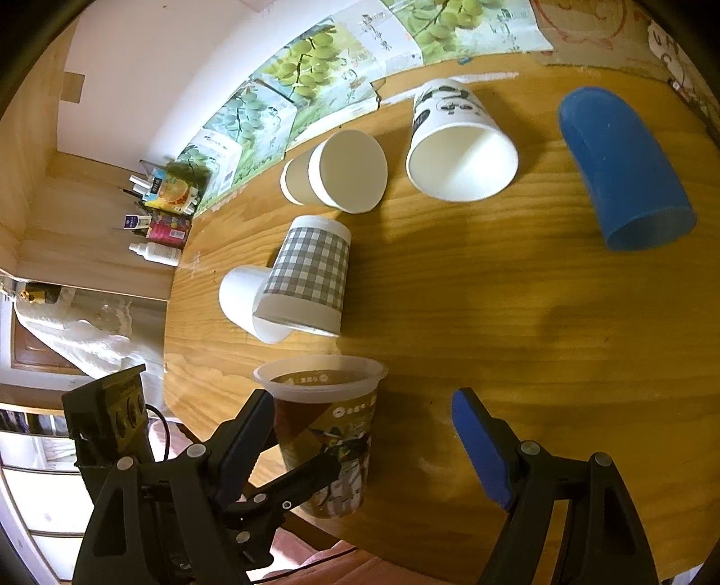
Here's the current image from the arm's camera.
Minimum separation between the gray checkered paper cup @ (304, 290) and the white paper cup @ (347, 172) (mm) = 10
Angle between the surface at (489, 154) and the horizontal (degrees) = 80
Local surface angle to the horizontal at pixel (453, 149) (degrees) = 88
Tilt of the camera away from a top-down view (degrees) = 37
